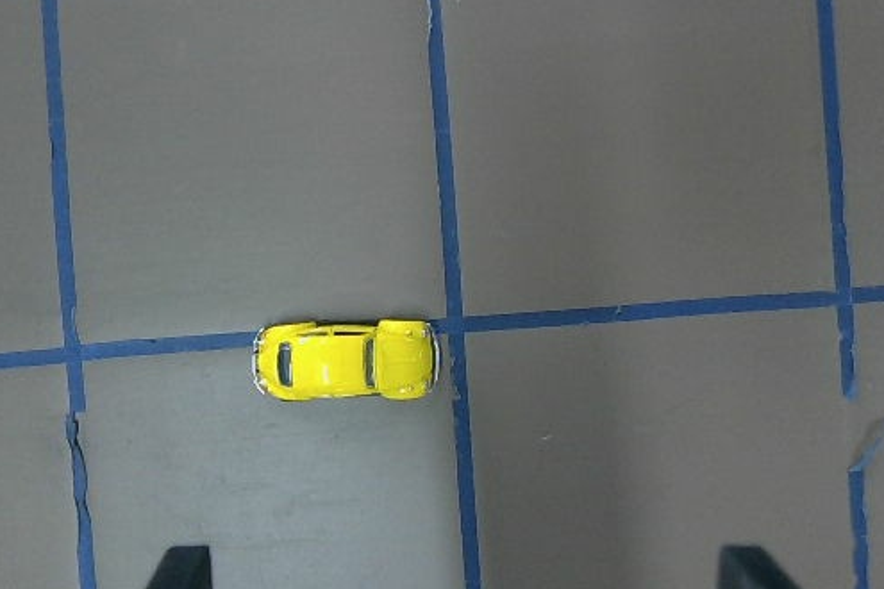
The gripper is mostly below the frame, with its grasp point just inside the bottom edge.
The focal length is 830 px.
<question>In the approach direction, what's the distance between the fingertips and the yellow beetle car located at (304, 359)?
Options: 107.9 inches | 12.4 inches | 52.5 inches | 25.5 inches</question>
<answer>12.4 inches</answer>
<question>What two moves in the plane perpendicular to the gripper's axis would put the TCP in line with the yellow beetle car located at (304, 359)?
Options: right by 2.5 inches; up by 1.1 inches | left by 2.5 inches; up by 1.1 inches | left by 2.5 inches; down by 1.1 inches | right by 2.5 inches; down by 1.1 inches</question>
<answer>left by 2.5 inches; down by 1.1 inches</answer>
